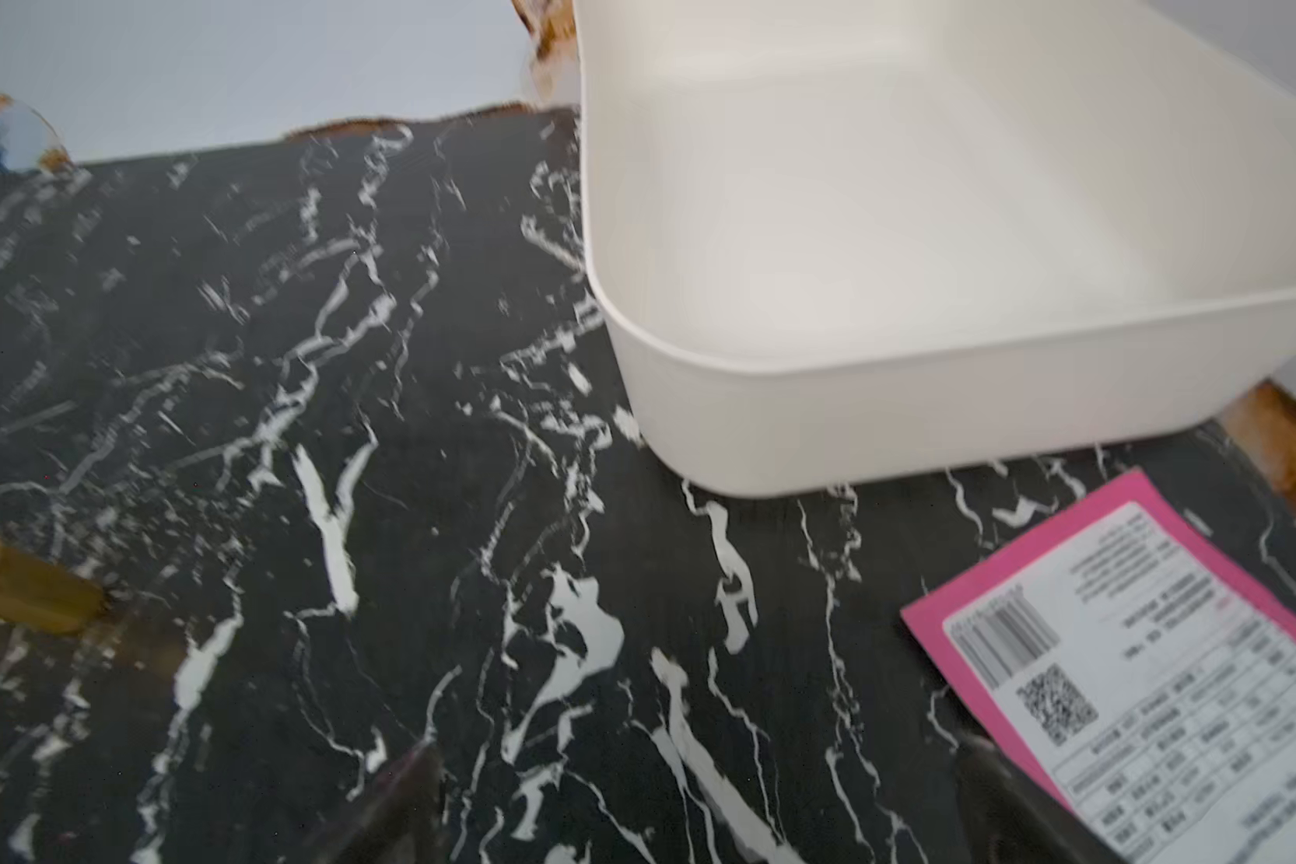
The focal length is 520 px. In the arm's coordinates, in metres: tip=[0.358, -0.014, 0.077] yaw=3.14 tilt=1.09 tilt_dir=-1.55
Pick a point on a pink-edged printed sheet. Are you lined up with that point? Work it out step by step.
Pink-edged printed sheet: pixel (1192, 694)
Spot straight below the gripper: (713, 808)
Offset right in the image ≈ 0.146 m
Offset up in the image ≈ 0.028 m
Image right, in the arm's axes = (cos(yaw), sin(yaw)) = (cos(3.14), sin(3.14)) = (-1.000, 0.002)
Image up, in the arm's axes = (-sin(yaw), cos(yaw)) = (-0.002, -1.000)
Move = offset right × image right + offset up × image up = 0.146 × (-1.000, 0.002) + 0.028 × (-0.002, -1.000) = (-0.146, -0.028) m
New position = tip + move = (0.358, -0.014) + (-0.146, -0.028) = (0.212, -0.042) m
Distance to move = √((-0.146)² + (-0.028)²) = 0.149 m
Lined up (within 0.02 m)? 0.149 ≥ 0.02, so no
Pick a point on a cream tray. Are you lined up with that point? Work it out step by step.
Cream tray: pixel (906, 418)
Spot straight below the gripper: (713, 808)
Offset right in the image ≈ 0.060 m
Offset up in the image ≈ 0.091 m
Image right, in the arm's axes = (cos(yaw), sin(yaw)) = (cos(3.14), sin(3.14)) = (-1.000, 0.002)
Image up, in the arm's axes = (-sin(yaw), cos(yaw)) = (-0.002, -1.000)
Move = offset right × image right + offset up × image up = 0.060 × (-1.000, 0.002) + 0.091 × (-0.002, -1.000) = (-0.060, -0.091) m
New position = tip + move = (0.358, -0.014) + (-0.060, -0.091) = (0.298, -0.105) m
Distance to move = √((-0.060)² + (-0.091)²) = 0.109 m
Lined up (within 0.02 m)? 0.109 ≥ 0.02, so no
